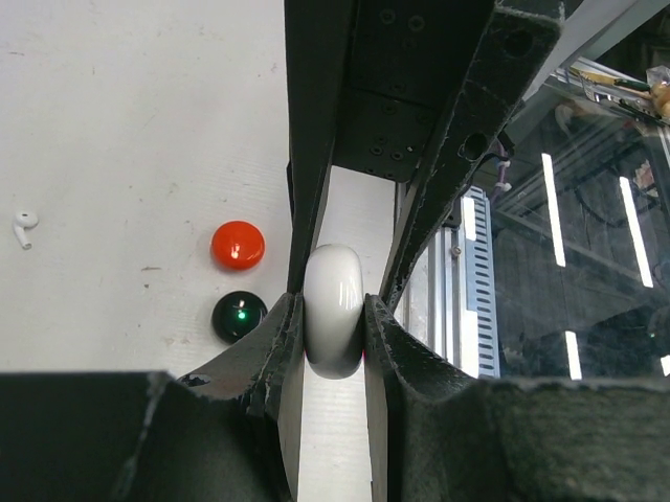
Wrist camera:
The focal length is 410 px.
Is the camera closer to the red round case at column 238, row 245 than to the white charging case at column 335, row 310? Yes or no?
no

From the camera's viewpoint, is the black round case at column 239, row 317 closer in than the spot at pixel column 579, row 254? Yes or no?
yes

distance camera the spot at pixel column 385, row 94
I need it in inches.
about 6.2 in

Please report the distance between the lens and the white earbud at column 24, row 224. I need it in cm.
about 34.2 cm

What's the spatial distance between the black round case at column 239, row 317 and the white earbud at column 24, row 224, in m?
about 0.197 m

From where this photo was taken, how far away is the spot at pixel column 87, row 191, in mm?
about 375 mm

